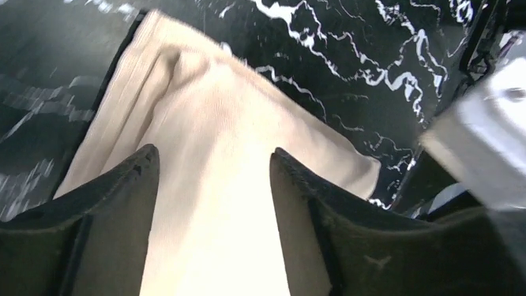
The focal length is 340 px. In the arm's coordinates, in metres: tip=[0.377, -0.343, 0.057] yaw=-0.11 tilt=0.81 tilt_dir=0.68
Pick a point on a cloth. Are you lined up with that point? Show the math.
Cloth: at (190, 103)
Where the gripper would land, going straight down: (171, 125)
Offset right in the picture ≈ 0.011 m
Offset up in the picture ≈ 0.011 m
Picture right, in the arm's axes = (cos(yaw), sin(yaw)) = (cos(-0.11), sin(-0.11)) = (0.994, -0.110)
Picture up, in the arm's axes = (-sin(yaw), cos(yaw)) = (0.110, 0.994)
Move = offset right × picture right + offset up × picture up = 0.011 × (0.994, -0.110) + 0.011 × (0.110, 0.994) = (0.012, 0.010) m
Goal = tip + move = (0.377, -0.343) + (0.012, 0.010) = (0.389, -0.333) m
Length of the move = √(0.012² + 0.010²) = 0.016 m
Lined up (within 0.02 m)? 0.016 < 0.02, so yes
